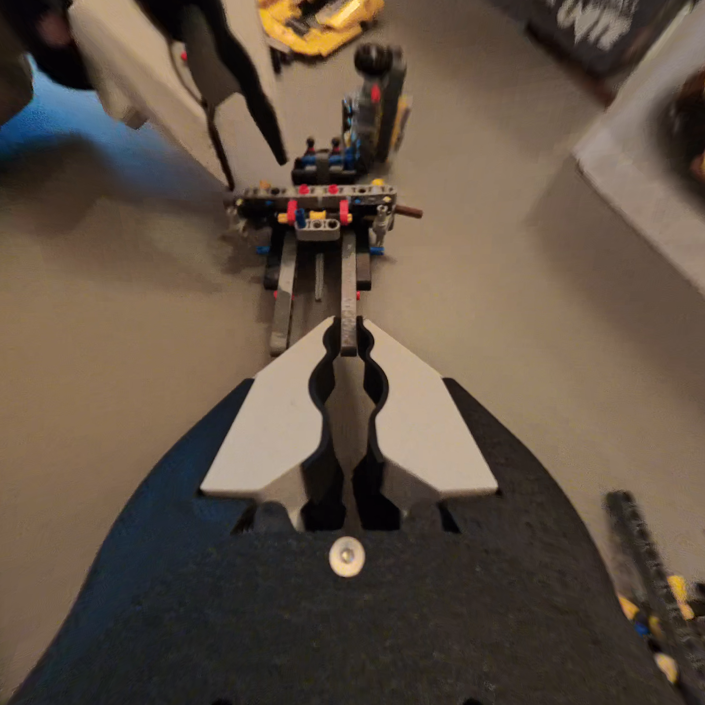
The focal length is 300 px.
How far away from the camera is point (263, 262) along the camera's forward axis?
191 millimetres

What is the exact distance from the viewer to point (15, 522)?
0.476 ft

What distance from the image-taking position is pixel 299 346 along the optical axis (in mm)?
111

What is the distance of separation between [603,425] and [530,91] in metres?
0.271

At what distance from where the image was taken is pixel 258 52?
0.134m

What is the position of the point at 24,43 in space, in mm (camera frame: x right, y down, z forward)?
(-134, -126, 120)

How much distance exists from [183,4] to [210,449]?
0.648ft

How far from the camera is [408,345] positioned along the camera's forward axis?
180 millimetres

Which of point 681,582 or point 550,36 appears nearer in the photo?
point 681,582

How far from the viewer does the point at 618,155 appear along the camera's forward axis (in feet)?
0.660

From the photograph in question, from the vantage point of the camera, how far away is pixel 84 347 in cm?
17.0

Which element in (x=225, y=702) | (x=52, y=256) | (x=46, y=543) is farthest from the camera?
(x=52, y=256)

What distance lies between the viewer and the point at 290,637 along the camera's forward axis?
0.135 feet

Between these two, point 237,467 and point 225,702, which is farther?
point 237,467

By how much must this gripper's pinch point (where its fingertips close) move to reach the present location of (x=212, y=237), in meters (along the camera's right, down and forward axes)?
(-0.091, -0.060, 0.042)

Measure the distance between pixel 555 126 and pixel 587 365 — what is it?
0.648 ft

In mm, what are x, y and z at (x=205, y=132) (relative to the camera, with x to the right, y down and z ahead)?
(-61, -91, 123)

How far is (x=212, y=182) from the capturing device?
0.206 metres

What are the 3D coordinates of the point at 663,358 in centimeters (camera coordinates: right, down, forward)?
(19.3, 0.4, 18.4)

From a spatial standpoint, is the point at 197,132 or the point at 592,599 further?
the point at 197,132

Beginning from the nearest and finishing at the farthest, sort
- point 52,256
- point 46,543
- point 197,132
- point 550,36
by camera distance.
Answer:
point 197,132 < point 46,543 < point 52,256 < point 550,36

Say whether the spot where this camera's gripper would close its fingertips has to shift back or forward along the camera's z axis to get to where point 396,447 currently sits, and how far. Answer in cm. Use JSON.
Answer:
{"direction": "back", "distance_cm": 7.9}

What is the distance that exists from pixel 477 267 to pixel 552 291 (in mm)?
51

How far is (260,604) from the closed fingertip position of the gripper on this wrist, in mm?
121

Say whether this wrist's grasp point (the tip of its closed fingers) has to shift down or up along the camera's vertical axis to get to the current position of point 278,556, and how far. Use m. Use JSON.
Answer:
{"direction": "down", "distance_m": 0.049}

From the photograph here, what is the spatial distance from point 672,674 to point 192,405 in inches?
9.85

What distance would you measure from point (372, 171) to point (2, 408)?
0.871 ft
